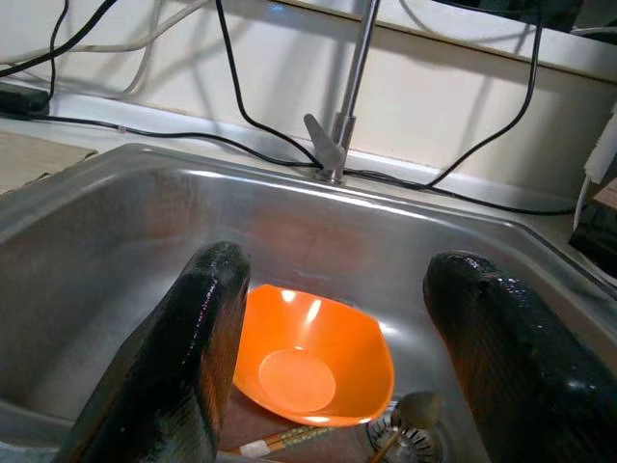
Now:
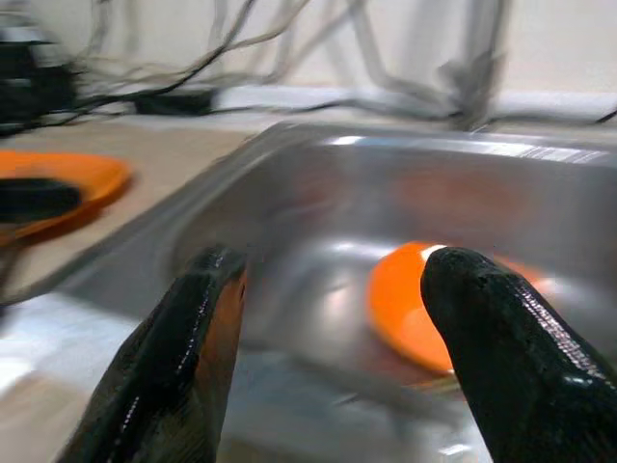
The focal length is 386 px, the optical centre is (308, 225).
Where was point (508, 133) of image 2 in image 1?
[359, 186]
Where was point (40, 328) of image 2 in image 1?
out of view
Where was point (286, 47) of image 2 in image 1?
[145, 65]
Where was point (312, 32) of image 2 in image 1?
[178, 56]
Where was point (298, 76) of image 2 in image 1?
[156, 98]
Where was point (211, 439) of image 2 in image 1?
on the gripper
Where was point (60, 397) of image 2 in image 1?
out of view
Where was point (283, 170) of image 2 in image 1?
[132, 197]
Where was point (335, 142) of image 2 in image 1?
[195, 173]
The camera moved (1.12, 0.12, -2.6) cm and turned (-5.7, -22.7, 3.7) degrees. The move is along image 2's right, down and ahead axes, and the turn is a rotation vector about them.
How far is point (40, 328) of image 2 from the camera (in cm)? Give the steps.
Same point in image 1: out of view, so can't triangulate
Depth ~ 19.8 cm
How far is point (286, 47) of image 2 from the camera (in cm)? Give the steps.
Same point in image 1: (145, 65)
Lens distortion: small
Without the rotation = (145, 65) rotated by (5.7, 22.7, -3.7) degrees = (293, 40)
Disparity in x = 293 - 286 = 7 px, too small to triangulate
Depth ~ 57.3 cm
